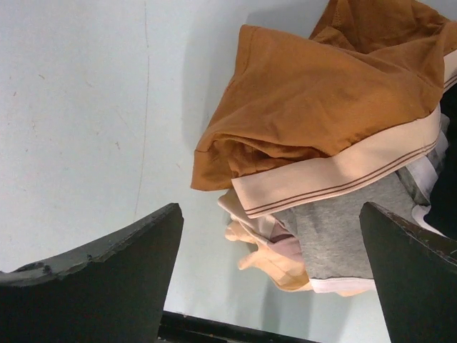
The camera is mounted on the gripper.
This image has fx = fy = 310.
Straight-line distance, gripper fingertips to the cloth @ (323, 221), in centimetres? Roughly is fine.
12 cm.
